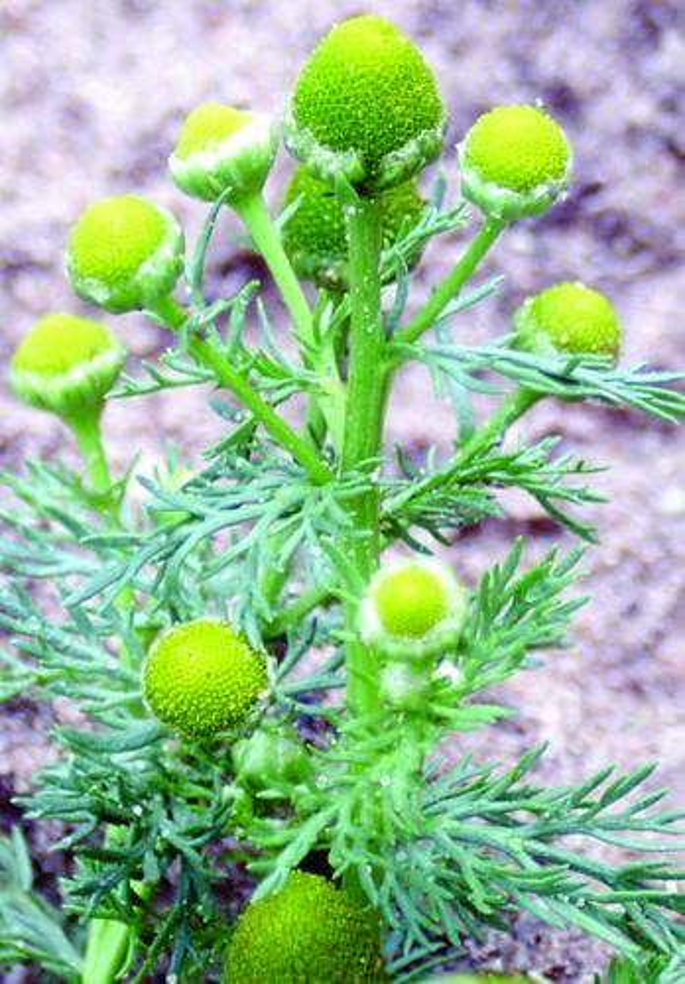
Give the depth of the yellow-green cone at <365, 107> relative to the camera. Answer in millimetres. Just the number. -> 129
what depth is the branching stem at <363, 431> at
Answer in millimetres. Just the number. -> 140
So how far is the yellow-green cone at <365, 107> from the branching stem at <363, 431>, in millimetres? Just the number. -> 20
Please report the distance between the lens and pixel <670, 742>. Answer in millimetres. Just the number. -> 176
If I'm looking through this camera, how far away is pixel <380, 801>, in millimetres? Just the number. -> 141
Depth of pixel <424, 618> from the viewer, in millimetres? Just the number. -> 131
